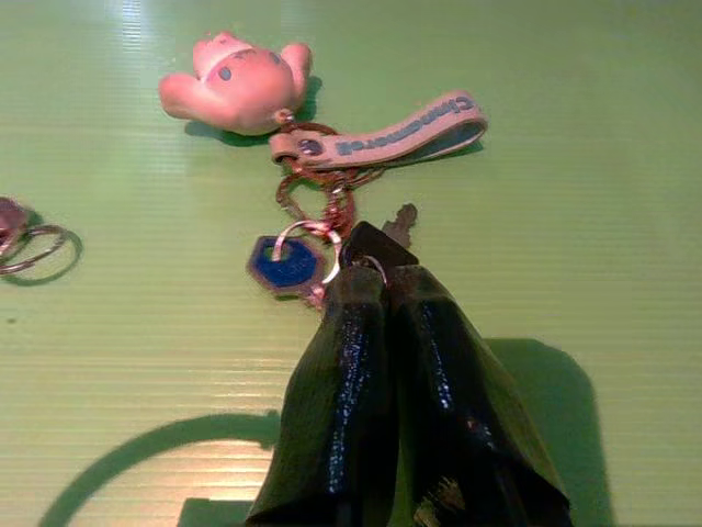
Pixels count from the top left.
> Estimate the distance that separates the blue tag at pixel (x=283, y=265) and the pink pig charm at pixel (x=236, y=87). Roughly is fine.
Best guess: 6 cm.
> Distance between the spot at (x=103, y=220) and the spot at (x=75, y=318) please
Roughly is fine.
Close to 3 cm.
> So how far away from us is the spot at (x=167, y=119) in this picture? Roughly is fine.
About 16 cm.
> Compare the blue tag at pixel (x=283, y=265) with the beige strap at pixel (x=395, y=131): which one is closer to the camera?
The blue tag is nearer.
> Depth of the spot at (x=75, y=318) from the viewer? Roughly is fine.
About 12 cm from the camera.
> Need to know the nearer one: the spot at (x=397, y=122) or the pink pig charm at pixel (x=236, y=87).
The pink pig charm at pixel (x=236, y=87) is in front.
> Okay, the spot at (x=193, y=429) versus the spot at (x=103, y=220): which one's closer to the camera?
Going with the spot at (x=193, y=429).
